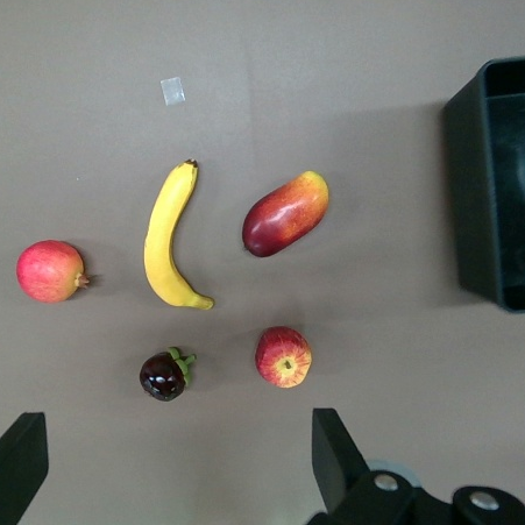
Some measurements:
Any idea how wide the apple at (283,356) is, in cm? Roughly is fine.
7
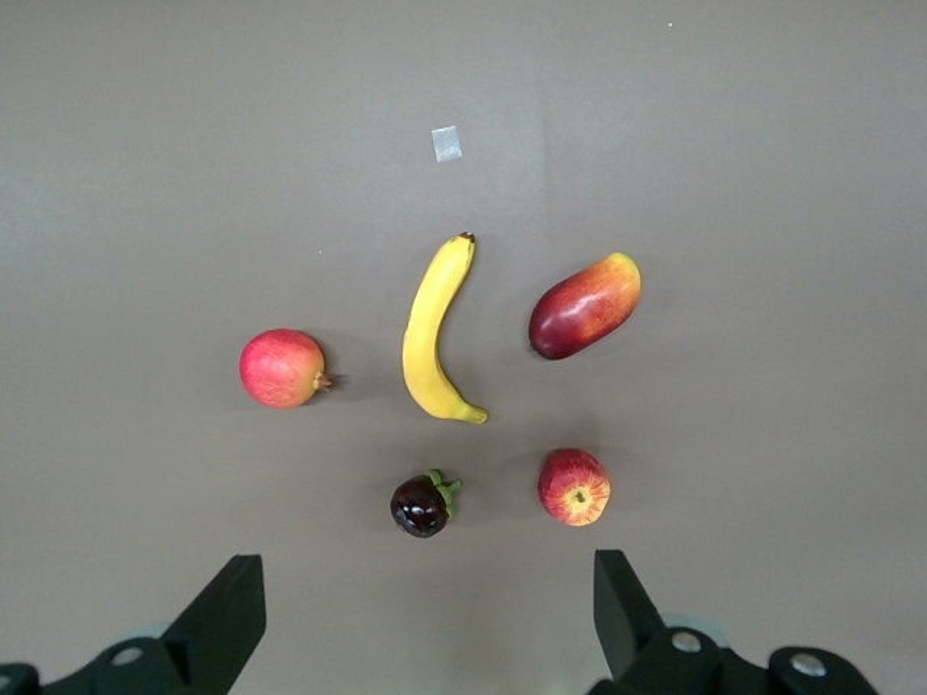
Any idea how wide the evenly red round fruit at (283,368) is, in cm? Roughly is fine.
8
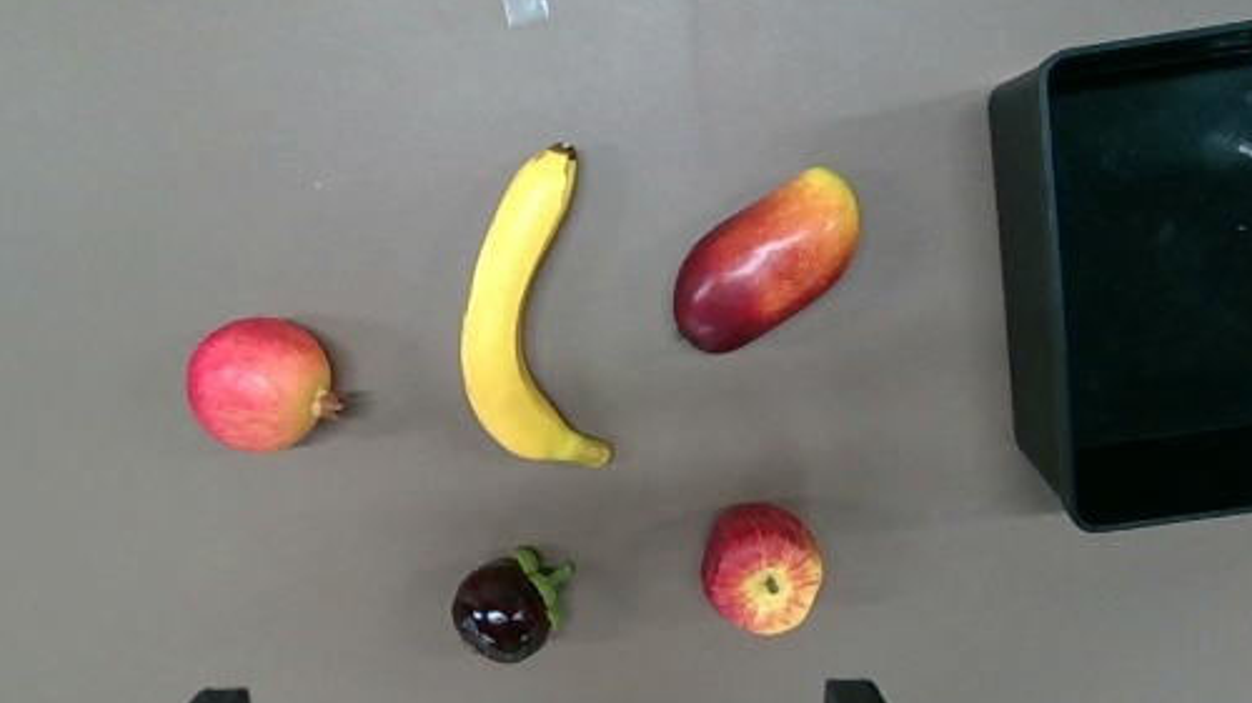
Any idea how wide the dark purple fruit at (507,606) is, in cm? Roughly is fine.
6
